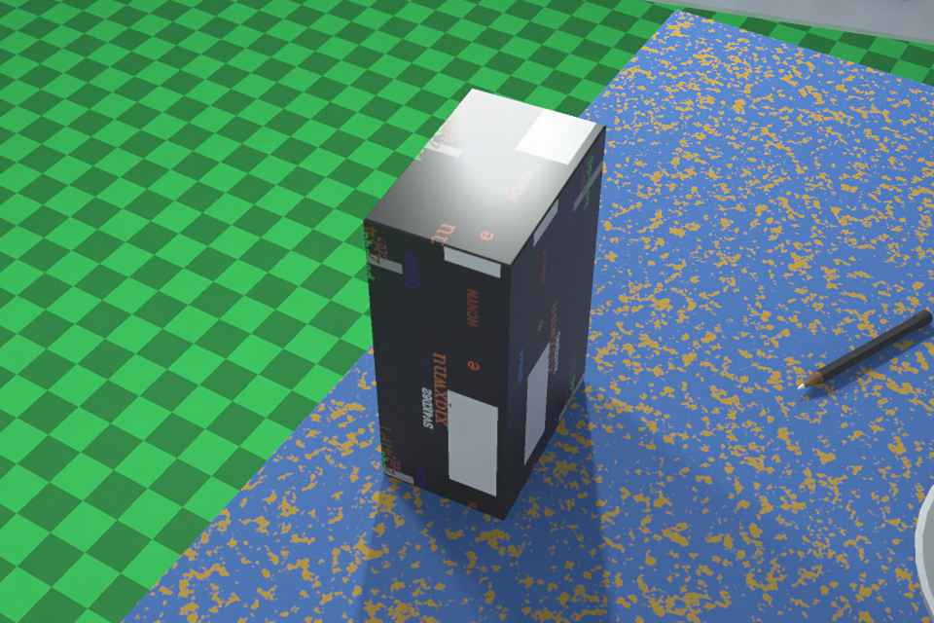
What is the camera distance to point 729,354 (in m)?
0.67

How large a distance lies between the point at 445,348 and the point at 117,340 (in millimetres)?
1085

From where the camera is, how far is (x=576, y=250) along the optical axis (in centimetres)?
56.2

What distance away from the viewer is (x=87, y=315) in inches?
61.68

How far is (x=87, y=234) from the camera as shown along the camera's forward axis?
1.67 meters

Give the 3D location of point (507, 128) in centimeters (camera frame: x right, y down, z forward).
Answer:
(1.7, -7.7, 54.3)

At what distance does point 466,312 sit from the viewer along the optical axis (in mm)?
511

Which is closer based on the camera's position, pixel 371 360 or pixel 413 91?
pixel 371 360

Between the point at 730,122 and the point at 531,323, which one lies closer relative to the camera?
the point at 531,323

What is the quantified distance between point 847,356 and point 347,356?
3.026 ft

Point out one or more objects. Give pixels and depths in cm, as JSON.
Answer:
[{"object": "box", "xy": [484, 297], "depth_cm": 50.0}]

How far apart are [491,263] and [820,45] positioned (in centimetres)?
162.7

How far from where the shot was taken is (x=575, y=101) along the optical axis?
187.4cm

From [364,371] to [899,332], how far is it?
0.28 m

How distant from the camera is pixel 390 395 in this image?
569 millimetres

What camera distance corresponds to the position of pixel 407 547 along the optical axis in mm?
584

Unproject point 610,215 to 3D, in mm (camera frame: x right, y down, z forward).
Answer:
(82, -55, 747)

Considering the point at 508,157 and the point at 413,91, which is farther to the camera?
the point at 413,91
